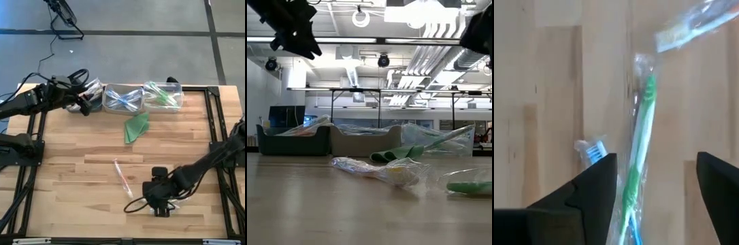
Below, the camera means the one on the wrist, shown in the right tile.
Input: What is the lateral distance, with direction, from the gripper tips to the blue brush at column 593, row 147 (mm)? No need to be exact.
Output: left by 51
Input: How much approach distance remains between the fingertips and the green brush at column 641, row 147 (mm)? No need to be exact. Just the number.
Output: 72
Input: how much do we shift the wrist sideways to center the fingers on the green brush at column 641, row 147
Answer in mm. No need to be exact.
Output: left by 10
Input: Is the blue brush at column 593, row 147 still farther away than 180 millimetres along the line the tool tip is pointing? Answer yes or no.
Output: no
